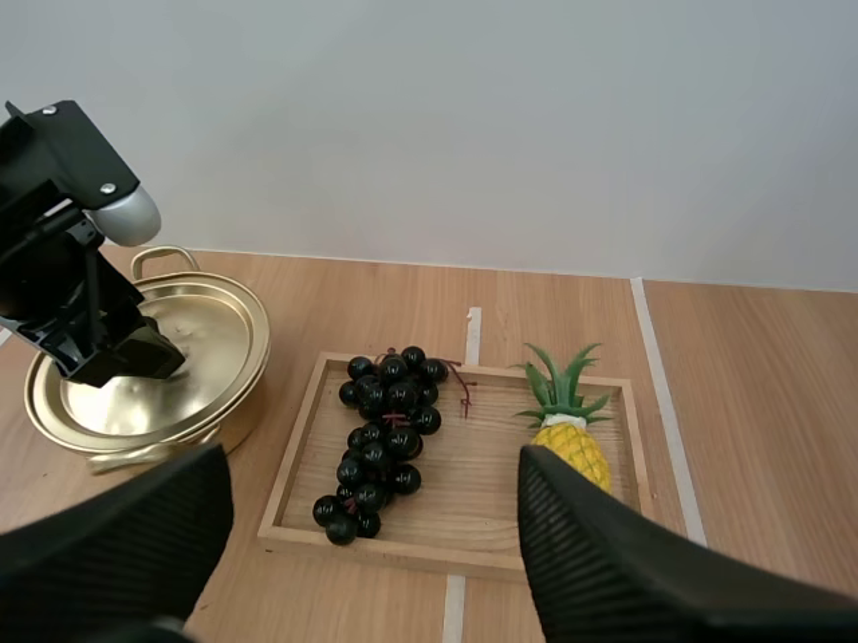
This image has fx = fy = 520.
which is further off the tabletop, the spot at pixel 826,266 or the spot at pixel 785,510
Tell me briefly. The spot at pixel 826,266 is higher.
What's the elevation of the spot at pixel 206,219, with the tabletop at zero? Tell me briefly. Its height is 0.043 m.
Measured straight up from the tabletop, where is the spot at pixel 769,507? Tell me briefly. It's 0.000 m up.
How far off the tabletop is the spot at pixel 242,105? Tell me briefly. It's 0.169 m up.
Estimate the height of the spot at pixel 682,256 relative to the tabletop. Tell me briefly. Its height is 0.032 m.
